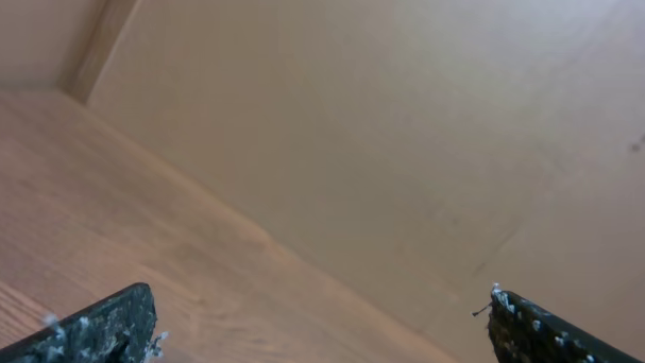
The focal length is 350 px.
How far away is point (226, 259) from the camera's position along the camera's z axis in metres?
0.545

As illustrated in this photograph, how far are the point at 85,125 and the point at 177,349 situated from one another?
0.467 metres

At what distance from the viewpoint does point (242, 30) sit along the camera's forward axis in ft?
2.008

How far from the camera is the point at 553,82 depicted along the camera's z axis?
0.568m

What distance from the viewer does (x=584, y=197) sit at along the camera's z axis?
0.606 m

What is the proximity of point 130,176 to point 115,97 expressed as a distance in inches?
7.91

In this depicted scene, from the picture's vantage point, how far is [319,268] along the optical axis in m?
0.690

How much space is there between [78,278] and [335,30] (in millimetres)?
513

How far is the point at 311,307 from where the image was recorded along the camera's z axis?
57.2 centimetres

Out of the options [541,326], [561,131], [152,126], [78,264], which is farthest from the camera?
[152,126]

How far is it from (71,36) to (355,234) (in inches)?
25.50

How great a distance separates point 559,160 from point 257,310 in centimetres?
56.4

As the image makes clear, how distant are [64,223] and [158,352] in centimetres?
20.5

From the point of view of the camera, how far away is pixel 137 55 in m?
0.648

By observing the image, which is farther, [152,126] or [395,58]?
[152,126]

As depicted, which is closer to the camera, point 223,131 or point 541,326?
point 541,326

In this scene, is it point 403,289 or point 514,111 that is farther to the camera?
point 403,289

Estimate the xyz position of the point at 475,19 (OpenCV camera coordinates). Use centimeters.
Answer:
(25.1, -26.6, 56.0)

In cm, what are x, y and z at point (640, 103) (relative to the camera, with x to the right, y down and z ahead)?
(52.6, -12.9, 55.9)

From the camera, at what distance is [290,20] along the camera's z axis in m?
0.597

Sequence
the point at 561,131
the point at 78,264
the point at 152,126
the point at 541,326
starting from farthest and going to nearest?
1. the point at 152,126
2. the point at 561,131
3. the point at 78,264
4. the point at 541,326

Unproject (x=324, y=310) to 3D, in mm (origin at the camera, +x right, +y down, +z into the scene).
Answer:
(4, 219, 583)

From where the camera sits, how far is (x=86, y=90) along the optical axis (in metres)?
0.677
